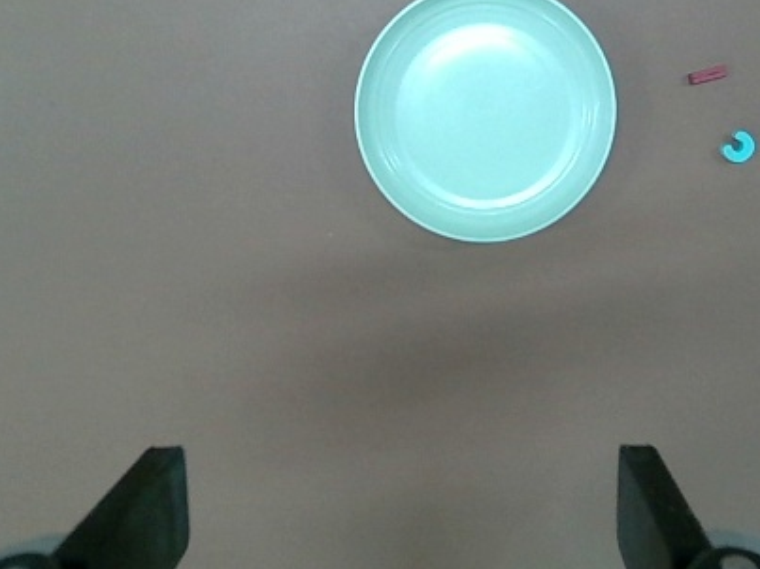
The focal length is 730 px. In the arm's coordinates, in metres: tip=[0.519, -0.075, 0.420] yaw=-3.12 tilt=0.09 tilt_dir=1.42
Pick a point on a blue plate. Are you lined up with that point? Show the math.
Blue plate: at (485, 112)
Where the gripper would land: (446, 168)
Error right in the picture ≈ 0.031 m
Error up in the picture ≈ 0.043 m
Picture right, in the arm's axes = (cos(yaw), sin(yaw)) = (cos(-3.12), sin(-3.12)) = (-1.000, -0.022)
Picture up, in the arm's axes = (-sin(yaw), cos(yaw)) = (0.022, -1.000)
Move = error right × picture right + error up × picture up = 0.031 × (-1.000, -0.022) + 0.043 × (0.022, -1.000) = (-0.030, -0.044) m
Goal = tip + move = (0.519, -0.075) + (-0.030, -0.044) = (0.489, -0.119) m
Length of the move = √((-0.030)² + (-0.044)²) = 0.053 m
Lined up (within 0.02 m)? 0.053 ≥ 0.02, so no
